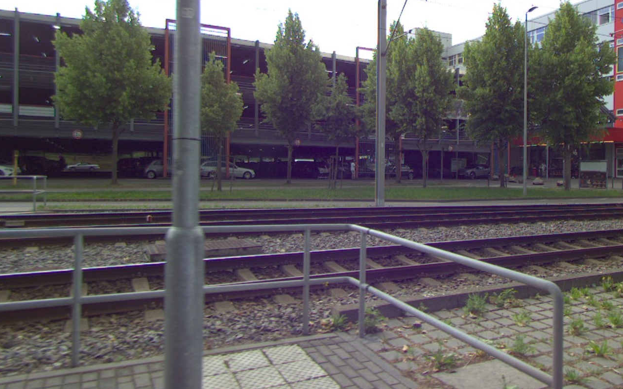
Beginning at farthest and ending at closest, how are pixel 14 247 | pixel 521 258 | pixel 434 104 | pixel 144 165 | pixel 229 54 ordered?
pixel 229 54 → pixel 144 165 → pixel 434 104 → pixel 14 247 → pixel 521 258

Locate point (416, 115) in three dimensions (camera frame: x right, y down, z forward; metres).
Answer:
(6.55, -4.74, 29.51)

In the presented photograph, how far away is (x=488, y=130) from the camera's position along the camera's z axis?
3312 centimetres

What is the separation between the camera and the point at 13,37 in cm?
3362

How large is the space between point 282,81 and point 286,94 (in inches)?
75.1

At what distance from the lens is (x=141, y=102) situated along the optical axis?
28057mm

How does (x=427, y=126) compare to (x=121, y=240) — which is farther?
(x=427, y=126)

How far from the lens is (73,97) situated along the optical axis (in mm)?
28285

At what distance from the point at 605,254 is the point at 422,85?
74.6 ft

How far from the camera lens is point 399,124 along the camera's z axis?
30.7 metres

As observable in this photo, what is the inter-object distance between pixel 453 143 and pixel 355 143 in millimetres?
11506

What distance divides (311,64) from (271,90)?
3405 millimetres

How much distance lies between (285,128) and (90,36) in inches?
522

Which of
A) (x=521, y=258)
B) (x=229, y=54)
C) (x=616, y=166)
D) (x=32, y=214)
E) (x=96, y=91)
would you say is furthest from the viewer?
(x=616, y=166)

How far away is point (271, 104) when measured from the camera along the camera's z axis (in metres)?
32.3

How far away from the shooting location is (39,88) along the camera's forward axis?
38938mm

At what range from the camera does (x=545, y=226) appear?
1066cm

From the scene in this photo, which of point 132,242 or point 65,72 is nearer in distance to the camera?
point 132,242

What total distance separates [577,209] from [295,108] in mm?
20218

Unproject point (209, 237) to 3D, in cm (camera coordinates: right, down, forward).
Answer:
(-185, 75, 917)

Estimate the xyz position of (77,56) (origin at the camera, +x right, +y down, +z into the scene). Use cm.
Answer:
(-1235, -710, 2642)

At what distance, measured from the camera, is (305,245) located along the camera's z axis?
8365mm

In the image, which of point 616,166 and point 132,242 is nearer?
point 132,242
